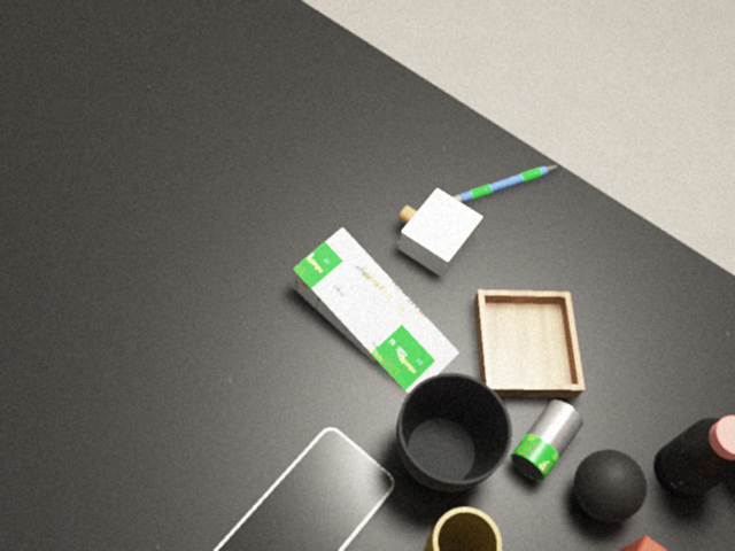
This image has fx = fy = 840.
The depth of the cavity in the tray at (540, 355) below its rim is 1.6 centimetres.
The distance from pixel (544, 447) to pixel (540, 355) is 9.8 centimetres.
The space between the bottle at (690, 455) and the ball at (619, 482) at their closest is 2.6 centimetres.
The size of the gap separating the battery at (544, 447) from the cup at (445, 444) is 1.7 centimetres.
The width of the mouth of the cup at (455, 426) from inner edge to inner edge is 8.4 centimetres.
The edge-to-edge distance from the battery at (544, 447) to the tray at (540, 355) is 1.0 centimetres.
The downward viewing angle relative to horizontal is 61 degrees.
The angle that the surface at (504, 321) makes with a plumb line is 90 degrees.
